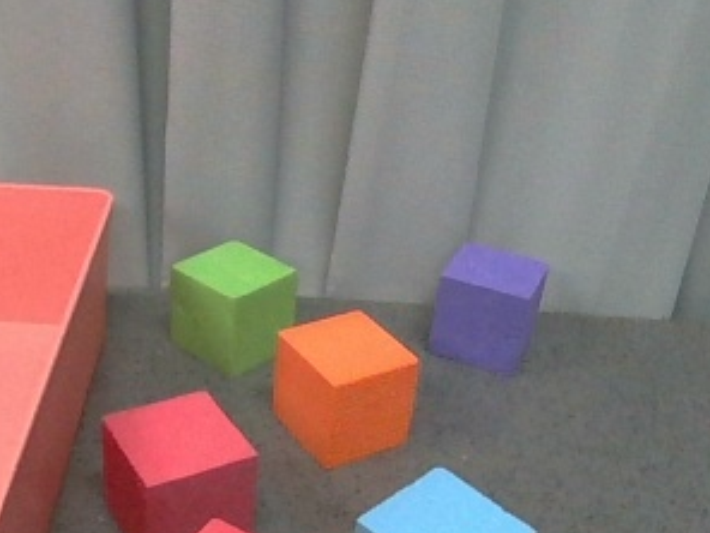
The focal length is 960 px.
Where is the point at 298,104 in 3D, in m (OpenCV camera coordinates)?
(-0.040, -0.111, 0.681)

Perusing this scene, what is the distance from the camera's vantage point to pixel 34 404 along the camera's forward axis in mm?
408

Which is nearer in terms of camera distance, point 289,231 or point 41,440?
point 41,440

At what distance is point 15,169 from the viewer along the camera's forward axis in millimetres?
677

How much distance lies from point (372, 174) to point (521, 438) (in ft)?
0.69

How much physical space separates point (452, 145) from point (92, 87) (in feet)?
0.81

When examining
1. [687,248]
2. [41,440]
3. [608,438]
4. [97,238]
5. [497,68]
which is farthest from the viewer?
[687,248]

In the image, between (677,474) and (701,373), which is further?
(701,373)

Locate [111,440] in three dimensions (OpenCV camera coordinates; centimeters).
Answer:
(-12.1, 8.6, 46.2)

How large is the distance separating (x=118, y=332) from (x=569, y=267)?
0.34 m

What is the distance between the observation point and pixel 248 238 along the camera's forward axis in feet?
2.31

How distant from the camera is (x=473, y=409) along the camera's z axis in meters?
0.62

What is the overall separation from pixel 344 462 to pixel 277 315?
0.12 metres

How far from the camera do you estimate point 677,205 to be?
2.366ft

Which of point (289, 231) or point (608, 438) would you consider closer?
point (608, 438)

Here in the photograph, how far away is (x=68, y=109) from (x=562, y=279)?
1.252 ft

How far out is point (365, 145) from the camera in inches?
26.37

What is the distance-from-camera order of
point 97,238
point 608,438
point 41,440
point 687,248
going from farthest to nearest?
point 687,248
point 608,438
point 97,238
point 41,440

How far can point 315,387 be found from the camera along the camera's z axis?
539 millimetres

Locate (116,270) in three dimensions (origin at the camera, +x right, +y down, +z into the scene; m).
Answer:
(-0.181, 0.003, 0.717)

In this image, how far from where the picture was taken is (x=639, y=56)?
0.67 metres

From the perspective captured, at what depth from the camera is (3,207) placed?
616 mm

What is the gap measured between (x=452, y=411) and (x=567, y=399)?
8.4cm
